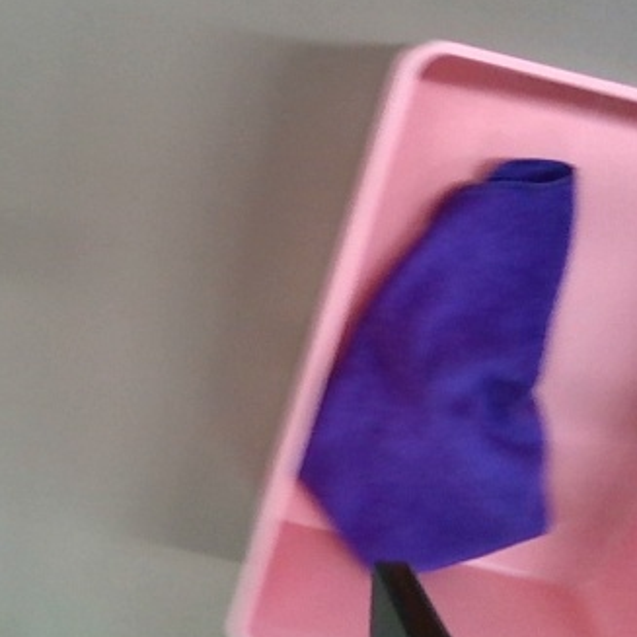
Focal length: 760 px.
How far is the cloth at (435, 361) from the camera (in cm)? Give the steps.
Physical size ≈ 10.9 cm
Endpoints: (340, 353), (540, 371)
Apparent size = √((540 − 340)² + (371 − 353)²) = 201 px
Distance = focal length × physical size ÷ apparent size = 760 × 10.9 ÷ 201 = 41.2 cm
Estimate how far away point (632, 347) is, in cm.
41.8
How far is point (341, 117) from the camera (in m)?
0.388
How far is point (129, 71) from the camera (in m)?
0.388
